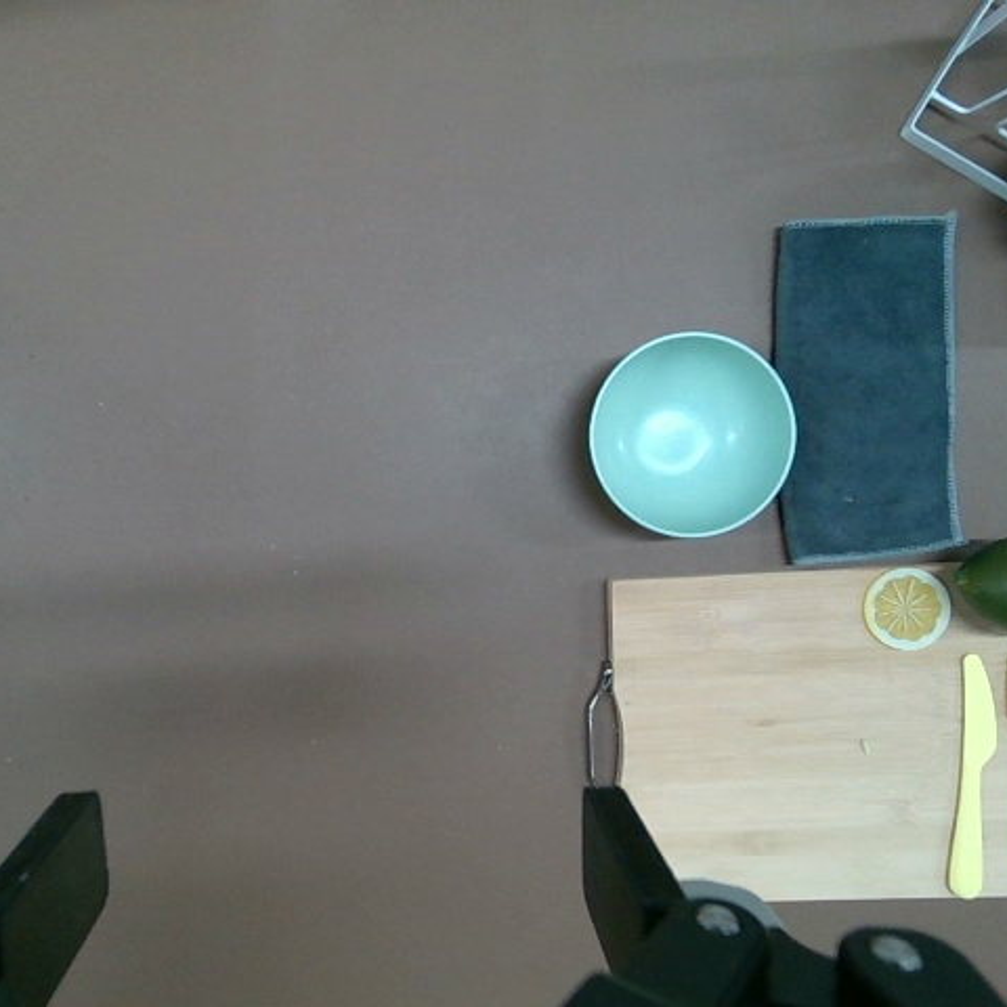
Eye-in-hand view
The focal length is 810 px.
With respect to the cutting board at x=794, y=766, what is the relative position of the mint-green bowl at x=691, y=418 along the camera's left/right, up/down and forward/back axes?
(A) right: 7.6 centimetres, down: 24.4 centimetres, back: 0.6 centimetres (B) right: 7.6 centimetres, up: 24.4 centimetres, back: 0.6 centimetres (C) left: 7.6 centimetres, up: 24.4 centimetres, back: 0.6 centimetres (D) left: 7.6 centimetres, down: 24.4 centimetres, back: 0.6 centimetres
(C)

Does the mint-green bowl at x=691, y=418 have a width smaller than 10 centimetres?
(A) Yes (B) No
(B)

